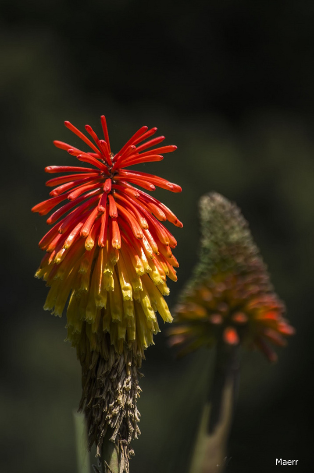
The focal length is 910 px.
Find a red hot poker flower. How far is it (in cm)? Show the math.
Position in the image: (108, 272)
Opposite edges: (103, 118), (123, 471)
Size in the image = sqrt((123 - 103)^2 + (471 - 118)^2) = 354 px
True size ≈ 17.0 cm
Depth = focal length * true size / size in the image = 910 * 17.0 / 354 = 43.7 cm
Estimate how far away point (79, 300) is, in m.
0.438
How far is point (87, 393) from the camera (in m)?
0.437
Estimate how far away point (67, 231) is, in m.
0.438
